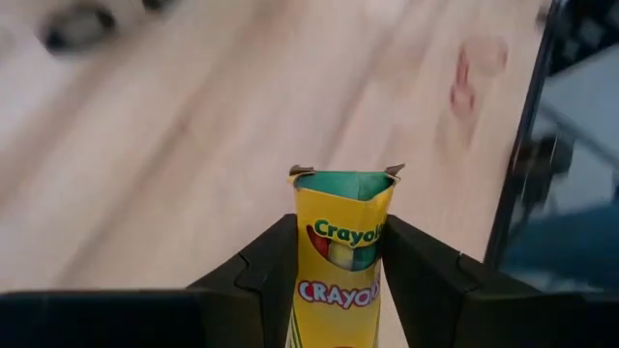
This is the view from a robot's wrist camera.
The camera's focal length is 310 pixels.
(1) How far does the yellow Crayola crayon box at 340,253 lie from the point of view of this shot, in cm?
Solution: Looks like 9 centimeters.
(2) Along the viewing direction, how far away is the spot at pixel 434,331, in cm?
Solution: The depth is 7 centimeters.
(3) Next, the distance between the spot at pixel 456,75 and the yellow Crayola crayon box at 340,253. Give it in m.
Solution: 0.35 meters or so.
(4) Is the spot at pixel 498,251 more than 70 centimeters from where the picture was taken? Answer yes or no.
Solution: no
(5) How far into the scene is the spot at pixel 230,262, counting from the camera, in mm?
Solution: Its depth is about 71 millimeters.
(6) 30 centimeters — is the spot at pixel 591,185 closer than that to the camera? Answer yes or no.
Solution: no
